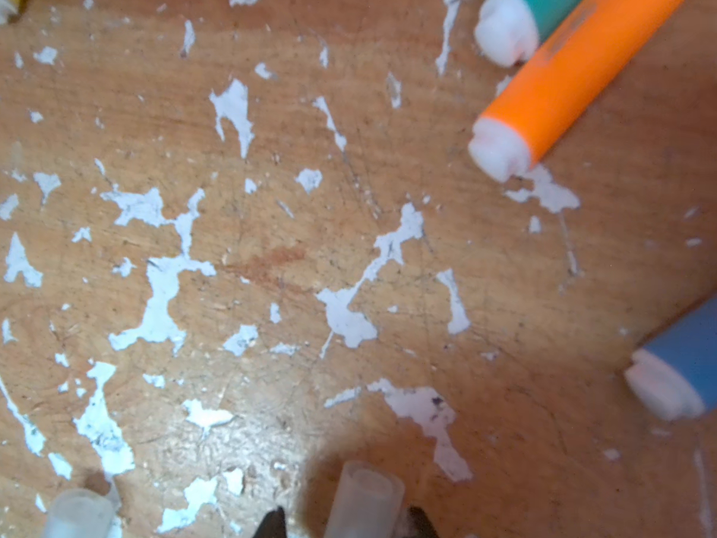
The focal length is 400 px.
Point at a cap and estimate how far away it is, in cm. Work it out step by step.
Position in the image: (506, 31)
Opposite edges: (484, 1), (528, 58)
Apparent size = sqrt((528 - 484)^2 + (58 - 1)^2) = 72 px
Actual size: about 1.5 cm
Depth = focal length * actual size / apparent size = 400 * 1.5 / 72 = 8.3 cm
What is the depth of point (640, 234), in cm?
9.0
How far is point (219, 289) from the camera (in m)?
0.110
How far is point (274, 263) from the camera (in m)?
0.106
